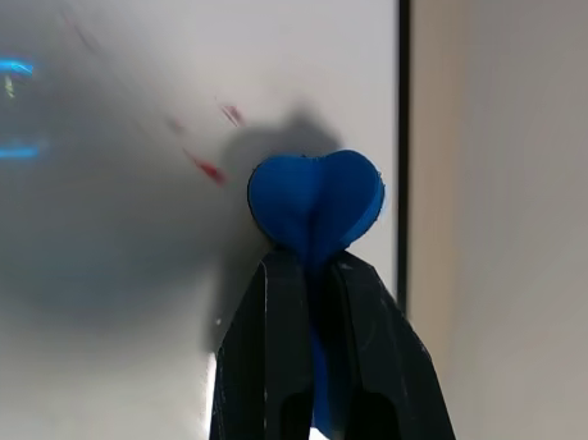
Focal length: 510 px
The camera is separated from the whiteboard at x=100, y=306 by 12.1 centimeters.
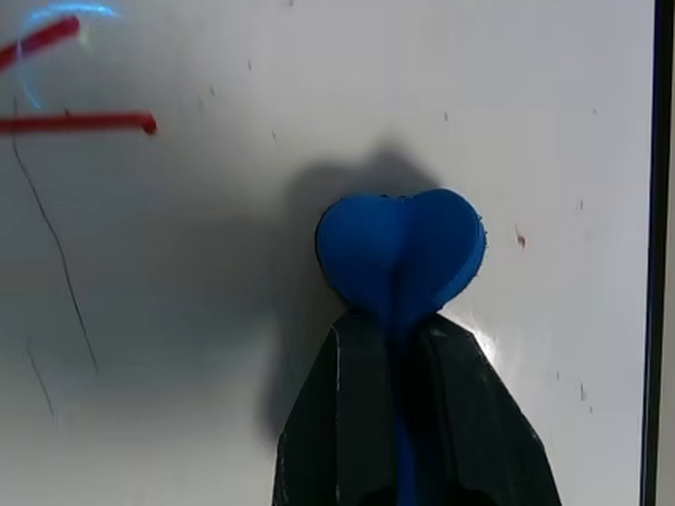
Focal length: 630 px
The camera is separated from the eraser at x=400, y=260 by 11.8 centimeters.
